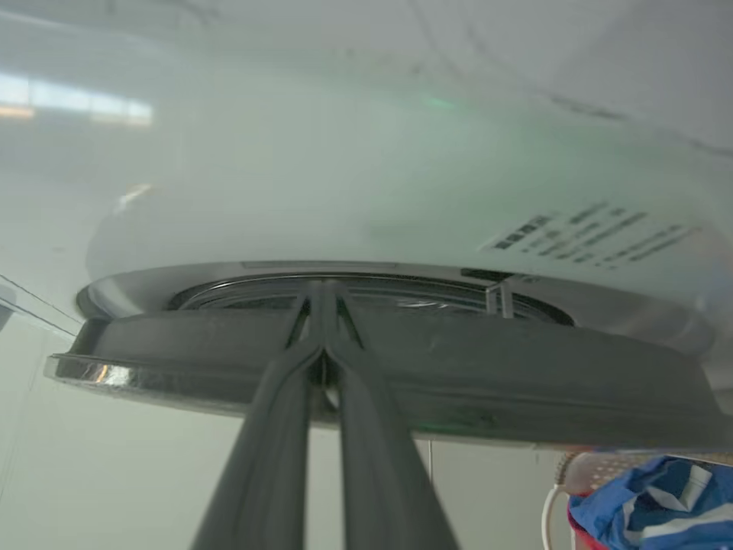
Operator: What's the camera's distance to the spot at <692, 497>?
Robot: The camera is 42.5 cm from the spot at <692, 497>.
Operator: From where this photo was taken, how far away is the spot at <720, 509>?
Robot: Looks like 39.4 cm.
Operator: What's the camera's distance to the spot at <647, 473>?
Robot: Looks like 44.1 cm.
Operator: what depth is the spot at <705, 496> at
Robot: Somewhere near 41.8 cm.
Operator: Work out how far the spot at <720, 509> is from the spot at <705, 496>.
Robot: approx 2.4 cm
